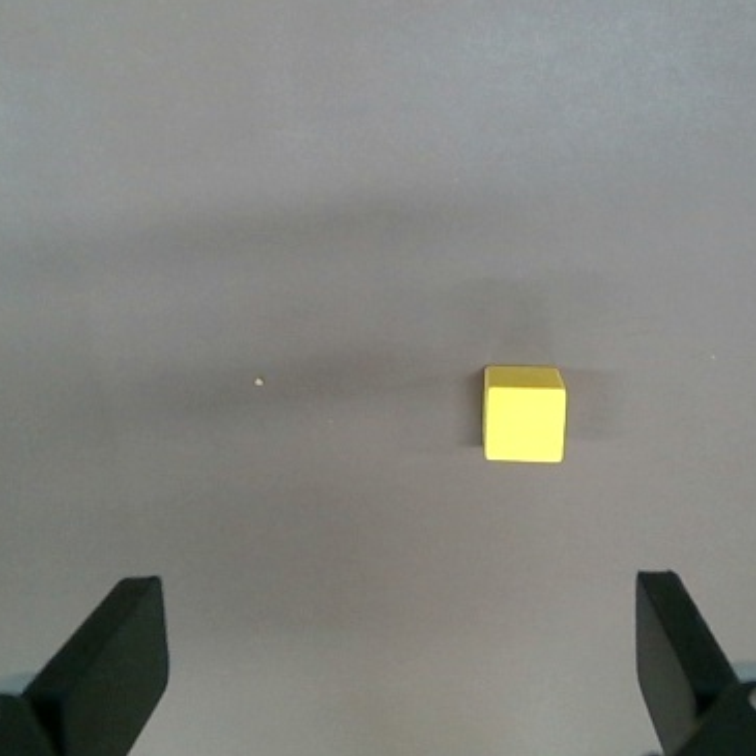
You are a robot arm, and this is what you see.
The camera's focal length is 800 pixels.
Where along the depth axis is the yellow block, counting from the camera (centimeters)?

Roughly 51.2 centimeters from the viewpoint.

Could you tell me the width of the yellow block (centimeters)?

Best guess: 5.3 centimeters.

